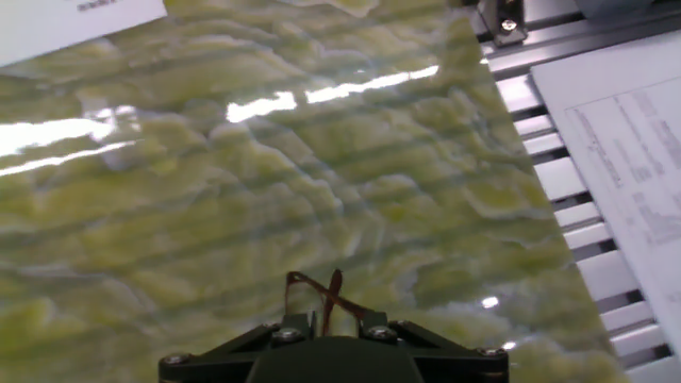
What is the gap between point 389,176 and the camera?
14.63 inches

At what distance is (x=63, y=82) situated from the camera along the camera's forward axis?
39.2 cm

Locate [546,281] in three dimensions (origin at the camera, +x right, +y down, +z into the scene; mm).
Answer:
(146, 68, 348)

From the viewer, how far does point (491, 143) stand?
0.382 metres

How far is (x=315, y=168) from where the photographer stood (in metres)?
0.372

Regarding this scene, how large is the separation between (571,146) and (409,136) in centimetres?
13.0

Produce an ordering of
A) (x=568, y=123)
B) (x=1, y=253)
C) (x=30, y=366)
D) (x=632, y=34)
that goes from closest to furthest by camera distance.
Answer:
(x=30, y=366)
(x=1, y=253)
(x=568, y=123)
(x=632, y=34)

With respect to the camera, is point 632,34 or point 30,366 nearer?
point 30,366

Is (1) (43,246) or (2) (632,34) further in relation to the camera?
(2) (632,34)

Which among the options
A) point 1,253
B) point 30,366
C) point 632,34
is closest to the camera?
point 30,366

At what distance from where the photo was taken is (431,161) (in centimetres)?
37.6

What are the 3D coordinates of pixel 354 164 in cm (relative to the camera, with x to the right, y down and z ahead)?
(0.9, -1.8, 37.4)

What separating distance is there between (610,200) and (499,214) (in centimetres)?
8.7

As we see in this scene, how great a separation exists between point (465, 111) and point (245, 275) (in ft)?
0.708

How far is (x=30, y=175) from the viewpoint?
0.365 meters

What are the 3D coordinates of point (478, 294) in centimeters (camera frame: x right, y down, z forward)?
(9.6, 7.6, 34.4)

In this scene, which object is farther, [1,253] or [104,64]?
[104,64]

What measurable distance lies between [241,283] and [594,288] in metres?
0.254

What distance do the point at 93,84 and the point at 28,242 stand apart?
133 millimetres

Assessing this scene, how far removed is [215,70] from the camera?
399 mm

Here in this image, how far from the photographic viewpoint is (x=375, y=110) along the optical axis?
1.280 ft

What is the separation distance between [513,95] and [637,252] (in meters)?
0.152

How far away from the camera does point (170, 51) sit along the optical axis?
15.90 inches
